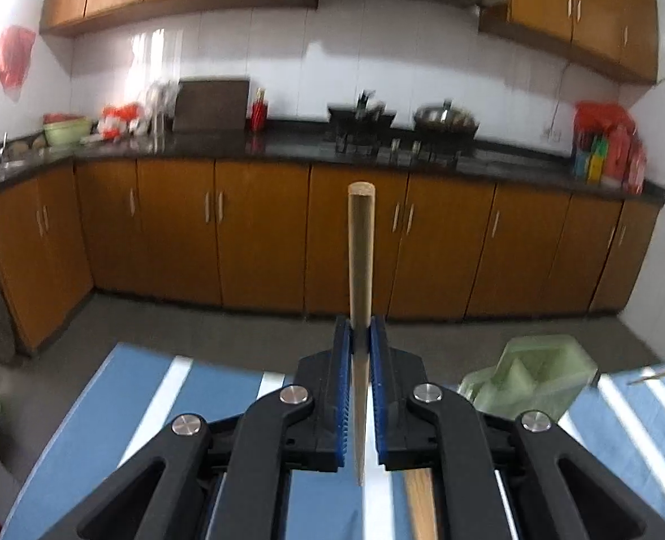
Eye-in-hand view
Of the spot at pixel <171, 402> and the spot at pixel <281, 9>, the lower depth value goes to the spot at pixel <171, 402>.
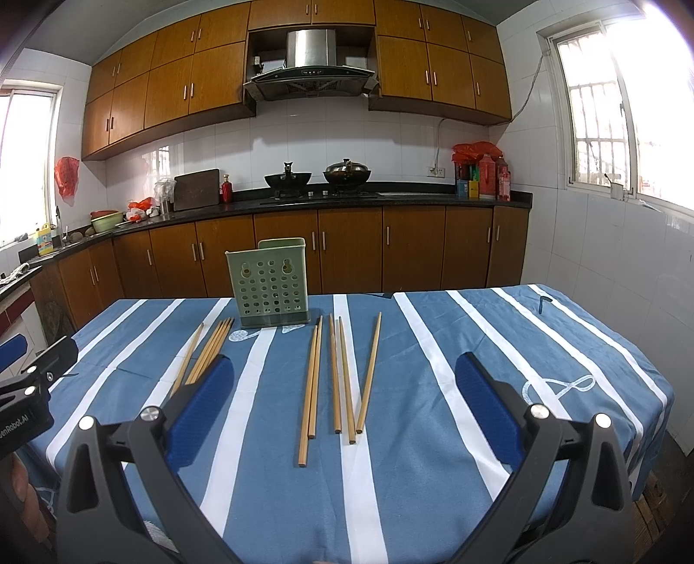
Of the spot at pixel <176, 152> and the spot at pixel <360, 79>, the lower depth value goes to the spot at pixel <360, 79>.
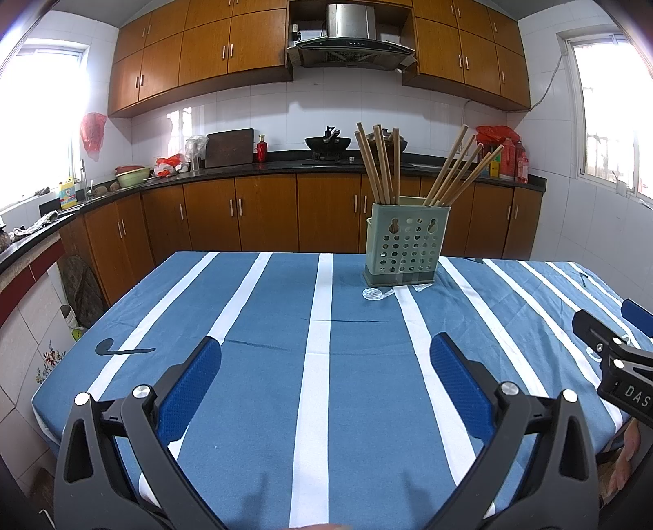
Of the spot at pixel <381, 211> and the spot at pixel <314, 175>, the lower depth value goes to the spot at pixel <381, 211>.
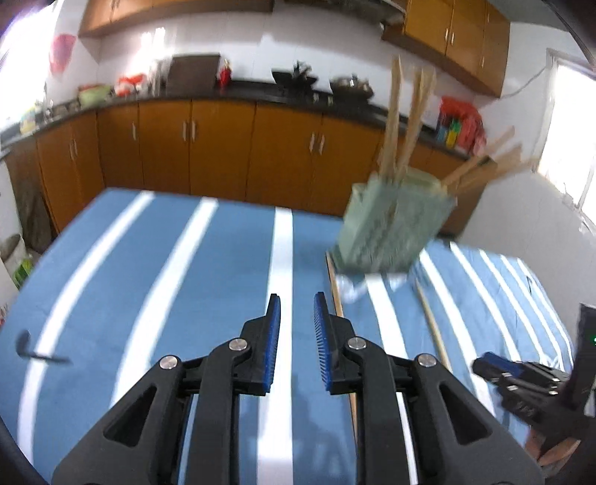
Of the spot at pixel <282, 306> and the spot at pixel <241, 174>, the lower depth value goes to the spot at pixel <282, 306>.
